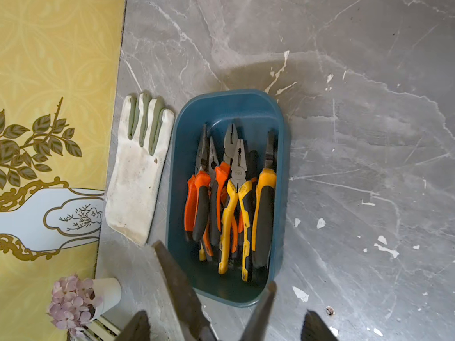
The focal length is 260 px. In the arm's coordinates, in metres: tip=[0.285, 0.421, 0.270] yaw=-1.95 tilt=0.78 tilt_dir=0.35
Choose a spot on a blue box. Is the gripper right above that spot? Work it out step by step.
Blue box: at (242, 102)
Spot straight below the gripper: (342, 239)
Error right in the image ≈ -0.109 m
Error up in the image ≈ 0.162 m
Image right, in the arm's axes = (cos(yaw), sin(yaw)) = (cos(-1.95), sin(-1.95)) = (-0.370, -0.929)
Image up, in the arm's axes = (-sin(yaw), cos(yaw)) = (0.929, -0.370)
Move = error right · image right + error up · image up = -0.109 · (-0.370, -0.929) + 0.162 · (0.929, -0.370) = (0.191, 0.041) m
New position = tip + move = (0.285, 0.421) + (0.191, 0.041) = (0.476, 0.462) m
Distance to move = √(0.191² + 0.041²) = 0.195 m
Lined up (within 0.02 m)? 0.195 ≥ 0.02, so no
